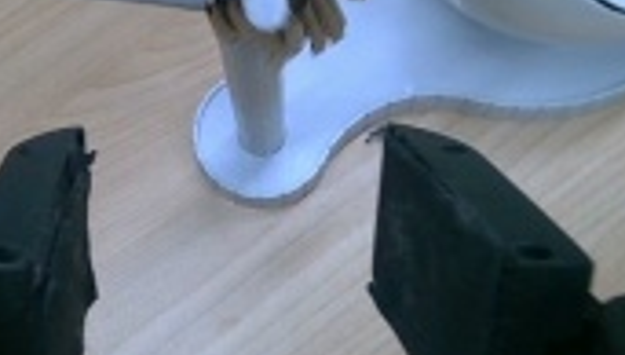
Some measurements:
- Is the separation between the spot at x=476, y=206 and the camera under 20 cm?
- Yes.
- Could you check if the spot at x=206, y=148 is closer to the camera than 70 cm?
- Yes.
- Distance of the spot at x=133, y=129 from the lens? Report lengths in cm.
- 34.5 cm.
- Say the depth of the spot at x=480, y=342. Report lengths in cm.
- 8.4 cm.
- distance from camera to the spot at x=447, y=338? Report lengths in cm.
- 9.1 cm.
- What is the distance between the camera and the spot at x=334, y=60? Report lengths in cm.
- 34.4 cm.
